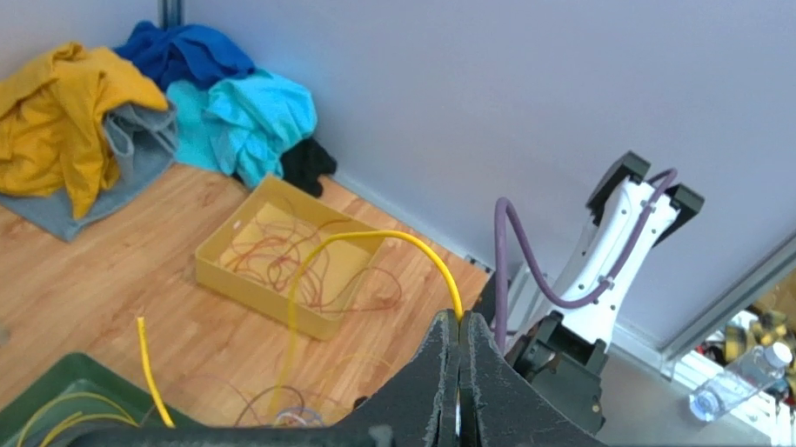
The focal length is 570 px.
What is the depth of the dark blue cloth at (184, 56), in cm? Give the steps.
Real span ≈ 8.4 cm
Opposite edges: (183, 80), (186, 25)
Span in pixels = √((186 - 183)² + (80 - 25)²) = 55 px
Distance = focal length × real span / span in pixels = 570 × 8.4 / 55 = 87.1 cm
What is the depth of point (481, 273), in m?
0.95
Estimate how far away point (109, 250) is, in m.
0.73
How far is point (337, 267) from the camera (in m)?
0.85
